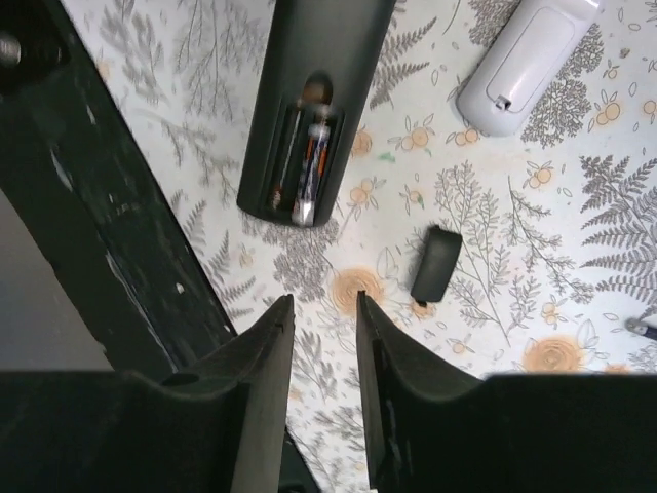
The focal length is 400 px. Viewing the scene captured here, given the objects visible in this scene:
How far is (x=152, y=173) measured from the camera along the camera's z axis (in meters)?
0.314

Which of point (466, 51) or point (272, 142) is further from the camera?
point (466, 51)

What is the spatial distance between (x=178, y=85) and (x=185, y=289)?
159 millimetres

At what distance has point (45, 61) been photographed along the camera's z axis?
291mm

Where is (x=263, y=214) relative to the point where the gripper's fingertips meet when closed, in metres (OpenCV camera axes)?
(-0.030, -0.037, 0.042)

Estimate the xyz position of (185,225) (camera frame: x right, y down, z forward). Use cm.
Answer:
(-11.4, -2.0, 32.0)

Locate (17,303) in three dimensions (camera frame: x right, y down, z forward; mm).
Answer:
(-274, 46, 352)

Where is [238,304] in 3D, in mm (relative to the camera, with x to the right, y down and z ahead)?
(-75, 44, 336)

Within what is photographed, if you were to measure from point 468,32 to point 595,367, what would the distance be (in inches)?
11.01

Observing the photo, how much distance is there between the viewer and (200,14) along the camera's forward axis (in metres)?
0.278

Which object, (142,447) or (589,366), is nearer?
(142,447)

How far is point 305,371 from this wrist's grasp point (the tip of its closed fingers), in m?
0.218

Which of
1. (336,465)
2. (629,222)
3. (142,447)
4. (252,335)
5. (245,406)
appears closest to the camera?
(142,447)

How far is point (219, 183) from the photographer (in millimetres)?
309

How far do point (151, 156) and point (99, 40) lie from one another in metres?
0.087

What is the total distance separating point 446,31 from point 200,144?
7.51 inches

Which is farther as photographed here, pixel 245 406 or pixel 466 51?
pixel 466 51

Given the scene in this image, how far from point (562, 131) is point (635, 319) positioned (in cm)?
16.2

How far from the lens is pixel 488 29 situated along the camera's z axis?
0.878 ft

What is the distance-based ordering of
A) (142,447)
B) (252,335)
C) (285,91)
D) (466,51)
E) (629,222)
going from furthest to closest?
(629,222)
(466,51)
(285,91)
(252,335)
(142,447)

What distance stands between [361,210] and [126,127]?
0.190m

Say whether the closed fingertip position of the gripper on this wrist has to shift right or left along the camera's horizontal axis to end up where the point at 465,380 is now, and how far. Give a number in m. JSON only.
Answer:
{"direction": "right", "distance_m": 0.026}

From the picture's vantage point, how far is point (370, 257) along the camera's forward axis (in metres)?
0.317

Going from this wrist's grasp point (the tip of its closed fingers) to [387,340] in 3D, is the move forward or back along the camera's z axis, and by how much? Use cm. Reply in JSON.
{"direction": "back", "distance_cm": 5.1}

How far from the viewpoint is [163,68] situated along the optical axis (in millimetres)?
289

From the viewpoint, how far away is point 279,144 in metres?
0.177

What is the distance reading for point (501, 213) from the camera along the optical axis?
300mm
